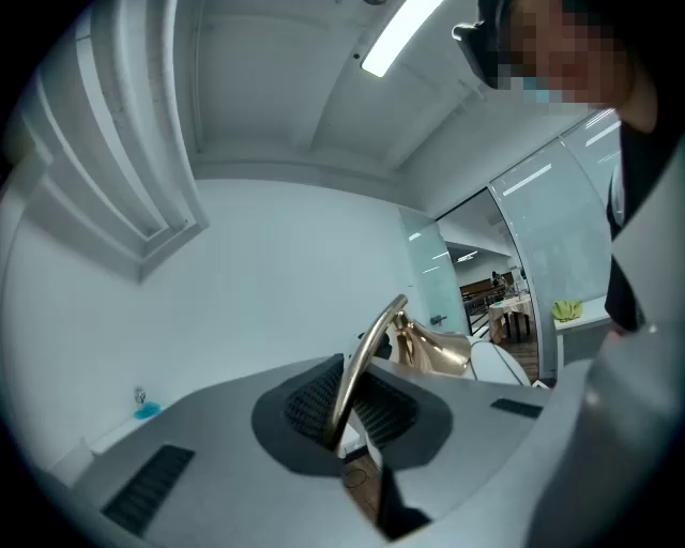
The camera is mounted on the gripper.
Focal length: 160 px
> What distance separates the point at (386, 167) from the camera?
[A] 2.3 metres
[B] 4.6 metres
A
> What distance separates the point at (480, 285) from the camera?
[A] 9.1 metres
[B] 4.9 metres
B
> What distance separates the point at (262, 293) from the camera?
[A] 0.5 metres
[B] 1.0 metres
[C] 2.0 metres
B
> What distance separates the point at (366, 146) from the camera?
[A] 3.2 metres
[B] 0.7 metres
[C] 1.2 metres
[D] 2.0 metres
D
> What distance separates the point at (362, 284) from the camera?
[A] 0.7 metres
[B] 1.3 metres
B
> What distance separates the point at (230, 209) from the camera?
[A] 0.5 metres
[B] 1.0 metres
B
